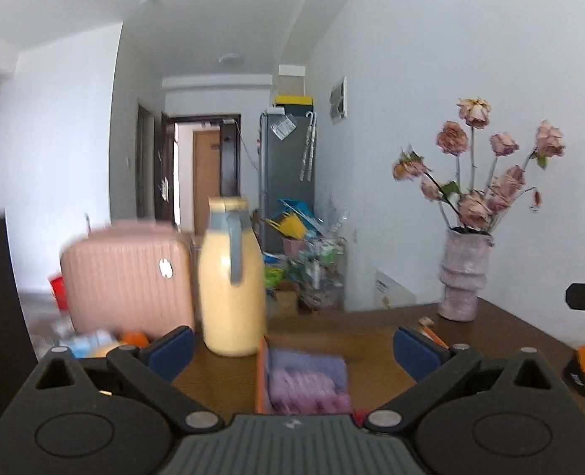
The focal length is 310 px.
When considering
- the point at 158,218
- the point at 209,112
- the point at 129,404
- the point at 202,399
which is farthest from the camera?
the point at 209,112

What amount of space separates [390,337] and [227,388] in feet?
1.070

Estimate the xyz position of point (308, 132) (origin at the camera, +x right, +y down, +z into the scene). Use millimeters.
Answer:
(169, -1097, 3154)

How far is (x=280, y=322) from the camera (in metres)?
0.764

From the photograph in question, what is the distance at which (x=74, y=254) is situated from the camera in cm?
53.9

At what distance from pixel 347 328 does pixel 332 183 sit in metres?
2.075

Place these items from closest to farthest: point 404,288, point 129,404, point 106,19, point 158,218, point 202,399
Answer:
point 129,404 → point 202,399 → point 404,288 → point 106,19 → point 158,218

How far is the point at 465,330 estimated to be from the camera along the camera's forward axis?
690 mm

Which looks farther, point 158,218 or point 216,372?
point 158,218

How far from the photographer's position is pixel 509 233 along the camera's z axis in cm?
79.5

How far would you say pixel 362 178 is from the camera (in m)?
2.019

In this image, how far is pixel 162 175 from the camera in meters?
4.080

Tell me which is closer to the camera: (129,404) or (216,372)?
(129,404)

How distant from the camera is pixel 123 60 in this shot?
7.883 feet

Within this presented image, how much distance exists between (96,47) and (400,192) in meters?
2.958

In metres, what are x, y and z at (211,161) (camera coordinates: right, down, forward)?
(-1.326, -1.246, 4.912)

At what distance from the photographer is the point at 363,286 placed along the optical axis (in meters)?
2.027

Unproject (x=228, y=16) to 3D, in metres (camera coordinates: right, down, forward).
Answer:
(-0.612, -2.122, 2.411)

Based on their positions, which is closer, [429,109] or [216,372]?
[216,372]

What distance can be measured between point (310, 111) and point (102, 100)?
212.2cm

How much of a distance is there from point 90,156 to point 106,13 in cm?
137.7

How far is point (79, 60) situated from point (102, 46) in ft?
0.876

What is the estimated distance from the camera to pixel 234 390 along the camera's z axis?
494mm
